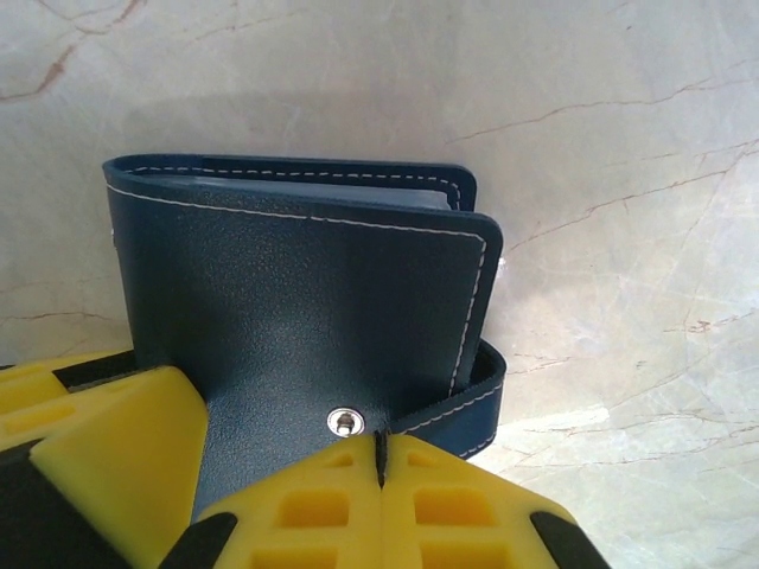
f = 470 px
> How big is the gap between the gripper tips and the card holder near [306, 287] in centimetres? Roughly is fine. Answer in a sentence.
The Euclidean distance from the gripper fingertips to the card holder is 4 cm.
